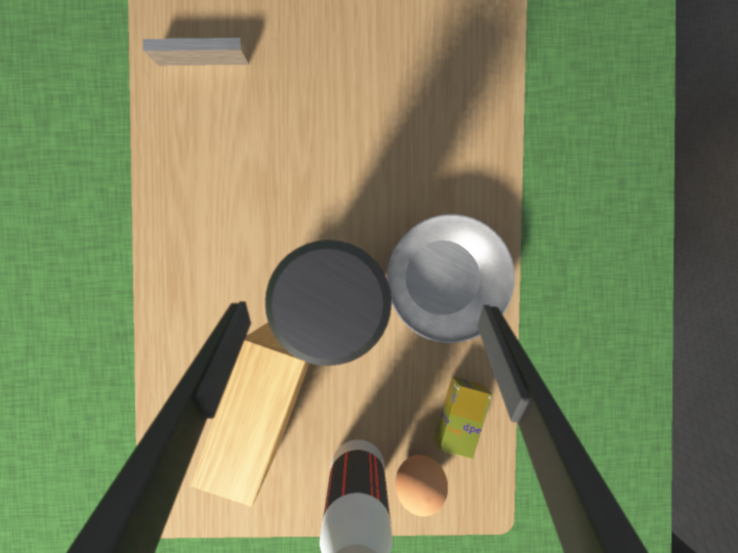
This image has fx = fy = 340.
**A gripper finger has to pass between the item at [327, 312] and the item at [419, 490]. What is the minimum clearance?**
116 mm

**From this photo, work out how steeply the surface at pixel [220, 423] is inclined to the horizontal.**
0 deg

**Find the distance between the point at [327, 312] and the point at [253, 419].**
119 mm

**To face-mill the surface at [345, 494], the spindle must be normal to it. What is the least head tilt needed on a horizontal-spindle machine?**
0 deg

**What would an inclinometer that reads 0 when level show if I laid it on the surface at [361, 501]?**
89 deg

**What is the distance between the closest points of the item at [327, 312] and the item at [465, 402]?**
88 mm

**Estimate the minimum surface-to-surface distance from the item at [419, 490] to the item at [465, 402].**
10 mm

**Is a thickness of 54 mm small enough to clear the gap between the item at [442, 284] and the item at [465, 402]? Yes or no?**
no

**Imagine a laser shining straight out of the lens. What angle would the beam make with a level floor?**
87 deg

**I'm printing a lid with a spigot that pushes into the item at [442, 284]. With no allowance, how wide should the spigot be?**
91 mm

